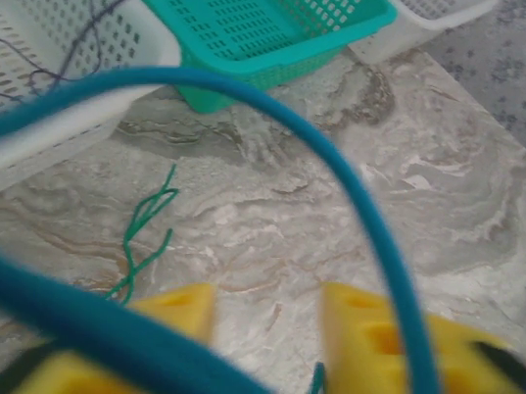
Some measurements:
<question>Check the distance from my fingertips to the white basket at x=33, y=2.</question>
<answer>That's about 37 cm.</answer>
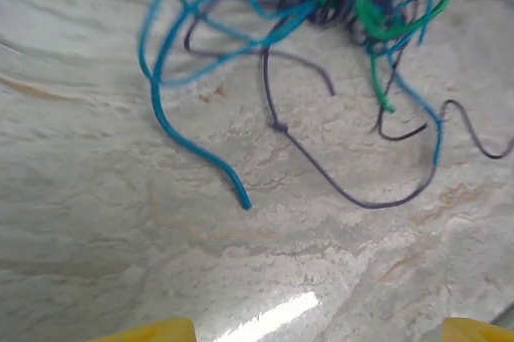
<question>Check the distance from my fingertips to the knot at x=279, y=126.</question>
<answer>That's about 11 cm.</answer>
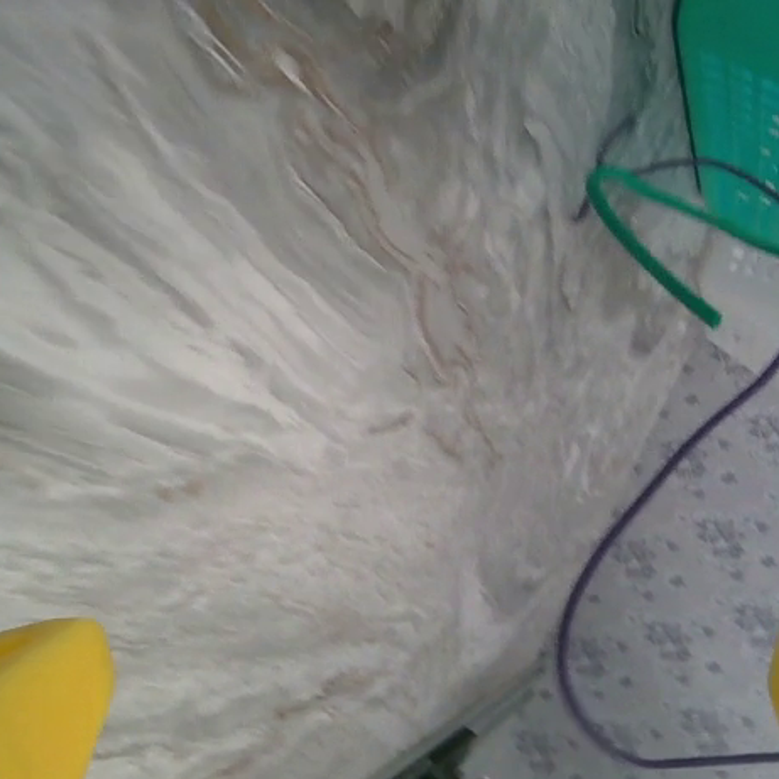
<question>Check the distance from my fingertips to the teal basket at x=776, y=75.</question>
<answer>That's about 25 cm.</answer>
